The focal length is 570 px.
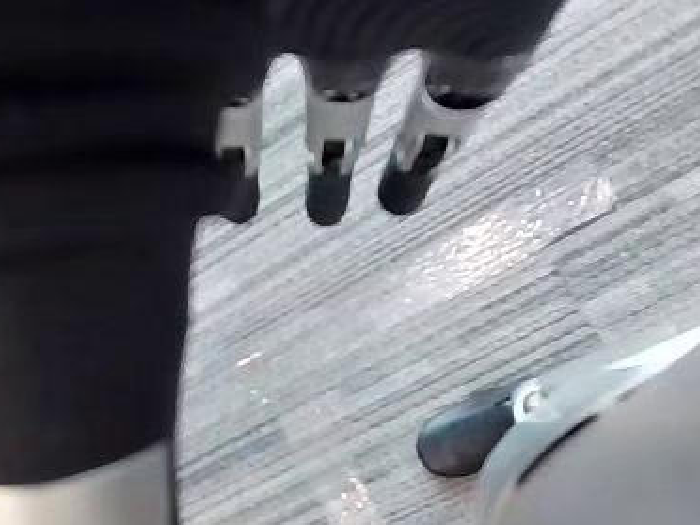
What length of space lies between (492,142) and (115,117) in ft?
2.065

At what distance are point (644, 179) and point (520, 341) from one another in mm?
189

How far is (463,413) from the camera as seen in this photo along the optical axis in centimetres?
56.6

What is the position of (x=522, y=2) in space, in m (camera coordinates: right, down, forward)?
(0.020, -0.031, 0.081)

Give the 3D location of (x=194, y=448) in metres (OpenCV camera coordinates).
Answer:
(-0.174, 0.211, 0.603)

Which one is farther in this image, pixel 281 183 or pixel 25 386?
pixel 281 183

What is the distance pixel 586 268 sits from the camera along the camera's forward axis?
23.77 inches

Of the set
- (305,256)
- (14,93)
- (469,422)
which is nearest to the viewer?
(14,93)

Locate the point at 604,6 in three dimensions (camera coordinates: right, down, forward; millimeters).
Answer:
(245, -248, 664)

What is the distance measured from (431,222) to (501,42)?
0.544 metres

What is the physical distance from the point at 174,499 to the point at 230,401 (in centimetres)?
58.3

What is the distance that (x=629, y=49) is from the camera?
0.651 meters

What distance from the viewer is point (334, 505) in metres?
0.572

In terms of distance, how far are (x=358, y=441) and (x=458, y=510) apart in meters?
0.116

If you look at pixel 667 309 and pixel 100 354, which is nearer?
pixel 100 354

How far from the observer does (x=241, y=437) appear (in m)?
0.600

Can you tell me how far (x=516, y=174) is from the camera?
63.4cm

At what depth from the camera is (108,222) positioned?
4.5 centimetres

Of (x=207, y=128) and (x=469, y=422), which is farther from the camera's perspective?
(x=469, y=422)

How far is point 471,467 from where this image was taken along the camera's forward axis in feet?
1.814

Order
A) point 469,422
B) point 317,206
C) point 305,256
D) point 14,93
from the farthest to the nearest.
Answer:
1. point 305,256
2. point 469,422
3. point 317,206
4. point 14,93

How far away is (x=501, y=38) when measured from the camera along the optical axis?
0.090 metres
